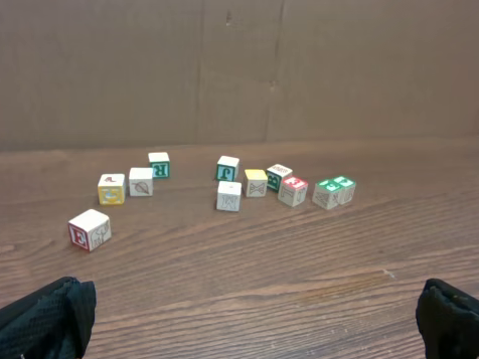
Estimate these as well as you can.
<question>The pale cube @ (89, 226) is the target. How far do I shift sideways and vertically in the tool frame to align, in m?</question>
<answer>0.160 m left, then 0.119 m down</answer>
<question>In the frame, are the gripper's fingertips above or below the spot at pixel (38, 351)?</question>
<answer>above</answer>
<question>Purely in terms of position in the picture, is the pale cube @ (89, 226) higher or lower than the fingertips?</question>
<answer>higher</answer>
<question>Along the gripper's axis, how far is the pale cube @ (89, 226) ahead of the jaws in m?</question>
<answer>0.212 m</answer>
